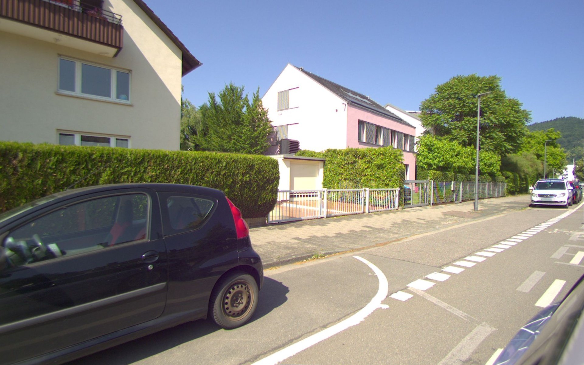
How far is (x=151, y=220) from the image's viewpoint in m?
3.90

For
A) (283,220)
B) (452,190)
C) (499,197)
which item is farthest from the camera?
(499,197)

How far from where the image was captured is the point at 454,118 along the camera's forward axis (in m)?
30.0

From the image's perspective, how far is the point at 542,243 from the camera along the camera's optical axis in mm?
7304

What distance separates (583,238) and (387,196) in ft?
21.6

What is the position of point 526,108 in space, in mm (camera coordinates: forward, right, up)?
(27316, 21514, 6163)

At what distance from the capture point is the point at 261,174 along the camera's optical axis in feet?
27.5

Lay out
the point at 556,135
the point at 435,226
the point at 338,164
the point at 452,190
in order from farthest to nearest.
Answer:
the point at 556,135, the point at 452,190, the point at 338,164, the point at 435,226

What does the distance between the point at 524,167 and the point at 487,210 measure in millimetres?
21494

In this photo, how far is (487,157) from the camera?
24.5 metres

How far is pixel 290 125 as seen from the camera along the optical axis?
2556 centimetres

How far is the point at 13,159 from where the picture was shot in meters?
5.12

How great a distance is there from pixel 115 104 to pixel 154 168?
26.5 feet

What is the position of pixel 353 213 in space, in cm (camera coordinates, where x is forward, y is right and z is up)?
(1210, 264, -133)

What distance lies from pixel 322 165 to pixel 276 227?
32.3 feet

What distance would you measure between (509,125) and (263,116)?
70.4 feet

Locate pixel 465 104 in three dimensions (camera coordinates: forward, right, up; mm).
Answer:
(27553, 16160, 6538)

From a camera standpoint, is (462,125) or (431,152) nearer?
(431,152)

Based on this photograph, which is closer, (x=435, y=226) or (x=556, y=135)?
(x=435, y=226)

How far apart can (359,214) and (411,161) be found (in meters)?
20.9

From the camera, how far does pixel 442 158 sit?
17.3 metres

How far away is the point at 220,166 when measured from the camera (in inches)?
295

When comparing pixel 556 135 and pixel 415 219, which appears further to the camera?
pixel 556 135
